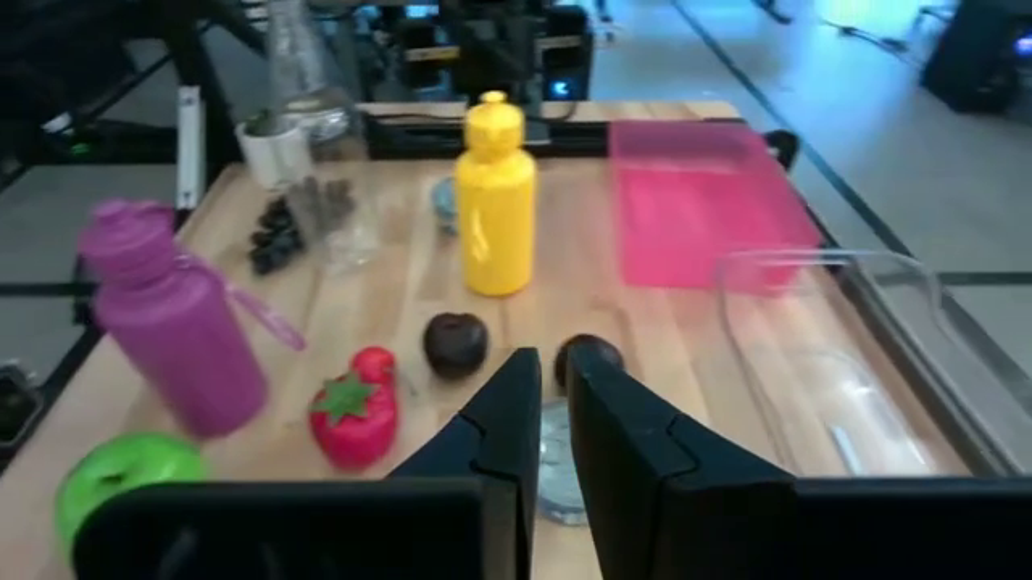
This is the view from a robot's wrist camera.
> The red strawberry located at (352, 413): which way does the green apple have to move to get there, right or left?
Right
> Suppose the fingers open to 4 inches. Is the red strawberry located at (352, 413) too wide to slip between them? Answer yes or no.
No
